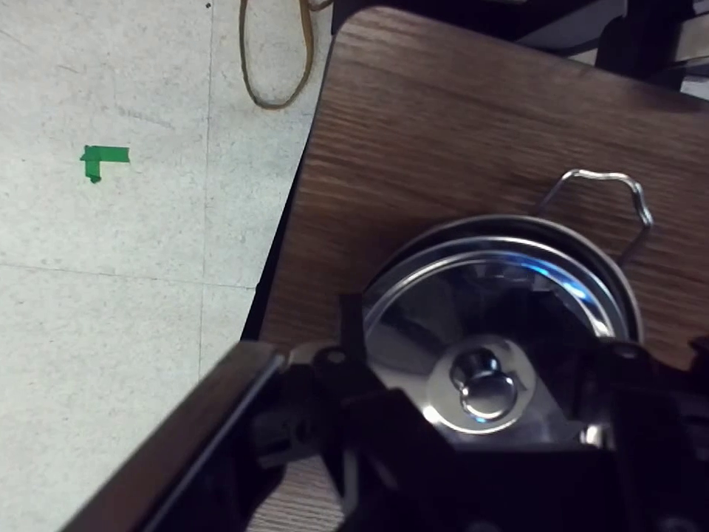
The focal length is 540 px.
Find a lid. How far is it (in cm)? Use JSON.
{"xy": [484, 298], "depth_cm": 16.6}
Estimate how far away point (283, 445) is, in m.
0.117
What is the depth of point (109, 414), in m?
1.024
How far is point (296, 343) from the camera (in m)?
0.207
